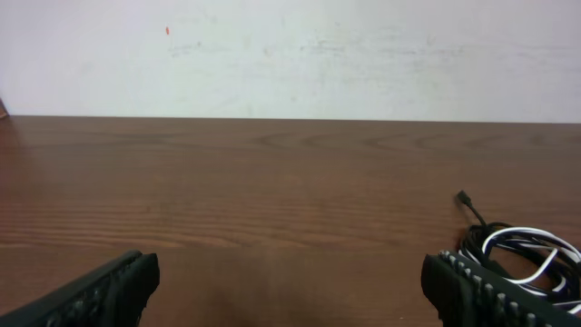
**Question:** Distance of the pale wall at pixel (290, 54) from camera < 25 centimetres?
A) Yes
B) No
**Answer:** B)

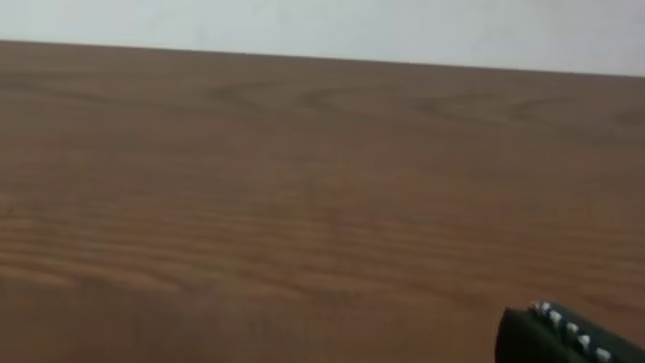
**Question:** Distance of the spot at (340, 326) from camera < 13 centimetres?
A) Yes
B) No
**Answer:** B)

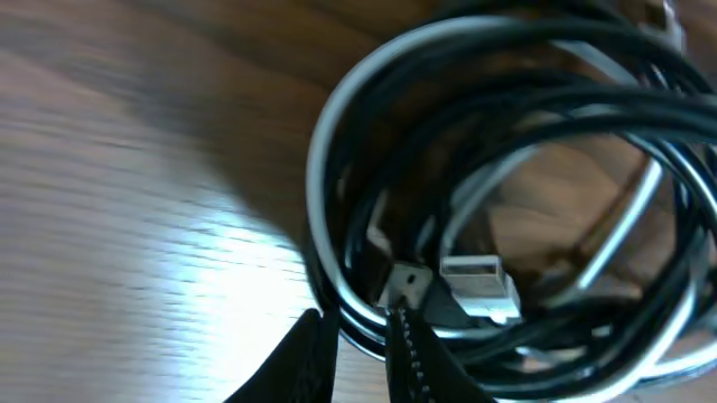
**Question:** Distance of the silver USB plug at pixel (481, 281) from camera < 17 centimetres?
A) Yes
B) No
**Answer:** A)

